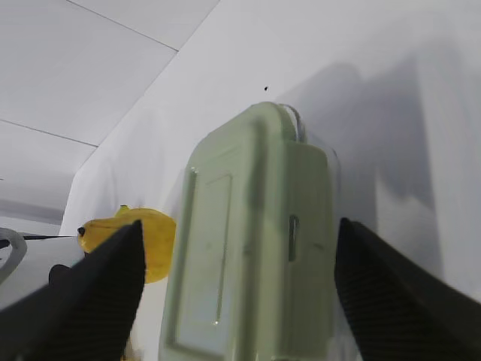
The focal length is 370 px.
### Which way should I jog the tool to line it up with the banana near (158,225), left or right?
left

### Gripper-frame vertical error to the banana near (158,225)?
down 4.4in

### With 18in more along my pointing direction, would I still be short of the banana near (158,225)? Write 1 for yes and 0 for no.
0

